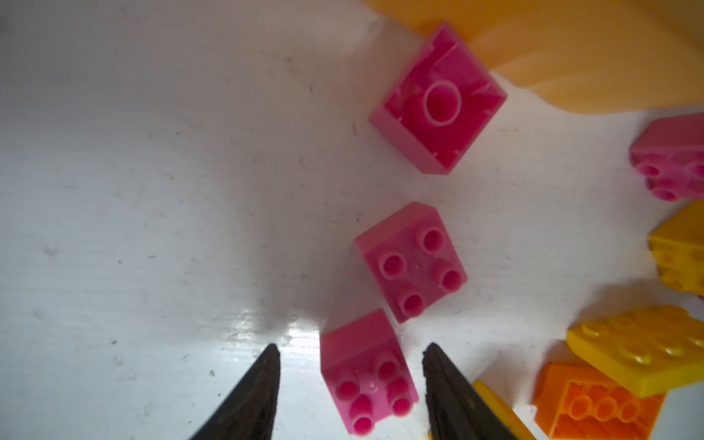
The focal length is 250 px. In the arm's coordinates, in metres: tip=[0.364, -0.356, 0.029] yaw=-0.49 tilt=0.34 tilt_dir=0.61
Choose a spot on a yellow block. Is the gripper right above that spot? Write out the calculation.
Yellow block: pixel (644, 347)
Going straight down, the gripper lands at: (348, 357)
Error right in the picture ~ 0.133 m
Error up in the picture ~ -0.007 m (measured in the arm's xy plane; from this camera angle, the point appears above the landing spot)
Picture right, in the arm's axes = (cos(yaw), sin(yaw)) = (cos(-0.49), sin(-0.49)) = (0.882, -0.471)
Picture up, in the arm's axes = (-sin(yaw), cos(yaw)) = (0.471, 0.882)
Move = error right * picture right + error up * picture up = 0.133 * (0.882, -0.471) + (-0.007) * (0.471, 0.882) = (0.114, -0.069) m
Target = tip + move = (0.364, -0.356) + (0.114, -0.069) = (0.478, -0.425) m
Length of the move = sqrt(0.114**2 + (-0.069)**2) = 0.133 m
Lined up (within 0.02 m)? 0.133 >= 0.02, so no
